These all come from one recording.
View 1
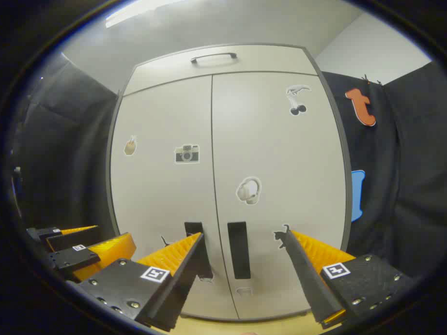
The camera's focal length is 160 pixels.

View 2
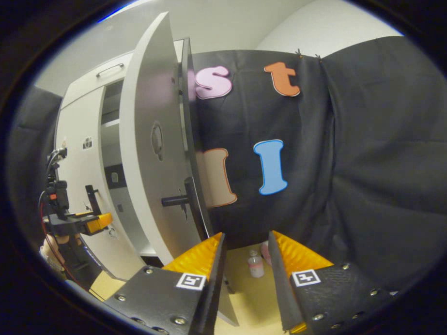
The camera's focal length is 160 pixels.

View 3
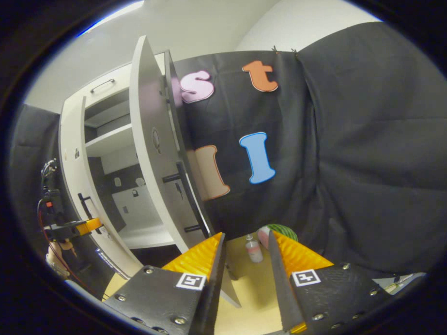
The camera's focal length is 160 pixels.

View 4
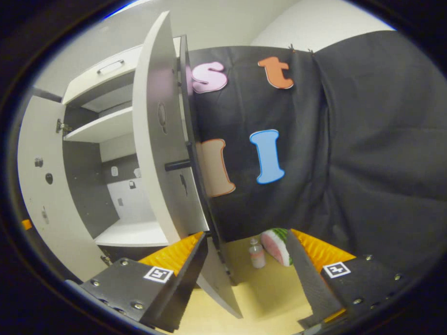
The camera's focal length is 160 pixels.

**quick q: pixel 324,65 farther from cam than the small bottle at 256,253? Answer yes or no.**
yes

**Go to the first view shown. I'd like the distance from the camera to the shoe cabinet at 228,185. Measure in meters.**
0.247 metres

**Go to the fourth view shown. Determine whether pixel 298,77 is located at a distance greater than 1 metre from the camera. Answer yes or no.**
no

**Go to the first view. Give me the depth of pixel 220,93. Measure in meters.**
0.276 metres

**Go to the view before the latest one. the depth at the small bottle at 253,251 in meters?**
0.430 metres

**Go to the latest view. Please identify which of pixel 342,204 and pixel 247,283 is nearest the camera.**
pixel 247,283

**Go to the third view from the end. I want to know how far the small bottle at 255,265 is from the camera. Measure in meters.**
0.368 metres

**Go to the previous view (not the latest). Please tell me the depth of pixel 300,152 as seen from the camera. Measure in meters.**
0.587 metres

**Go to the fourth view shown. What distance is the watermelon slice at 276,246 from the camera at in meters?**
0.370 metres

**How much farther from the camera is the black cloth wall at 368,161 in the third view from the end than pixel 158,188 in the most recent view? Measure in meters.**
0.249 metres

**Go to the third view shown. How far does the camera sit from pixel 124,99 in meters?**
0.386 metres

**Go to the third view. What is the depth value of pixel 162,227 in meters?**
0.514 metres

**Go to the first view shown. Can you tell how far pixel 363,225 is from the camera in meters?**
0.411 metres

